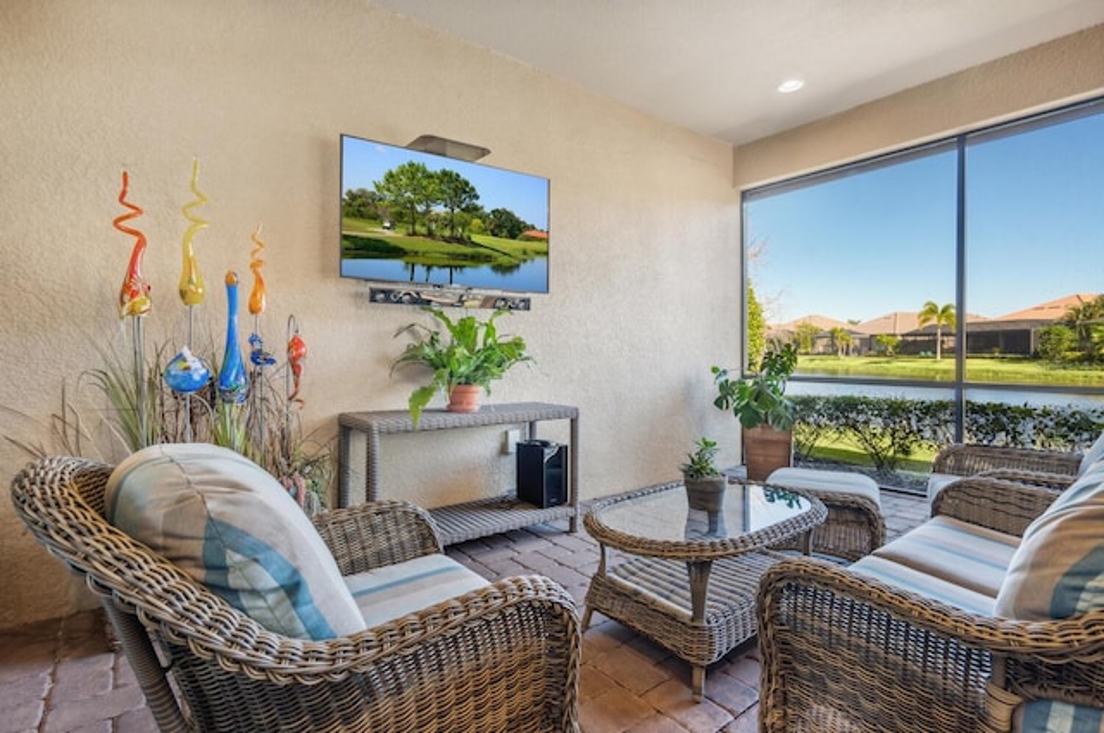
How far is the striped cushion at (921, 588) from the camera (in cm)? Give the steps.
Edge pixels: (854, 562), (994, 613)
Actual span ~ 40.5 cm
Span in pixels = sqrt((994 - 854)**2 + (613 - 562)**2) = 149 px
Focal length ~ 550 px
Distance from the camera = focal length * actual span / span in pixels = 550 * 40.5 / 149 = 149.5 cm
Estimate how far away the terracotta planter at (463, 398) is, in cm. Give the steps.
Edge pixels: (448, 398), (481, 398)
Actual span ~ 17.9 cm
Span in pixels = 481 - 448 = 33 px
Distance from the camera = focal length * actual span / span in pixels = 550 * 17.9 / 33 = 298.3 cm
